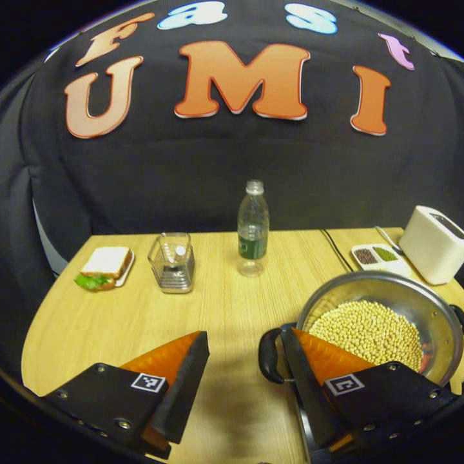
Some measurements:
Which of the two gets the smaller horizontal pixel coordinate, the sandwich or the bottle @ (x=254, y=214)?
1: the sandwich
2: the bottle
1
Which side should I shove the sandwich from, left or right, so it slides out of the frame across the more distant side edge?
1: left
2: right
1
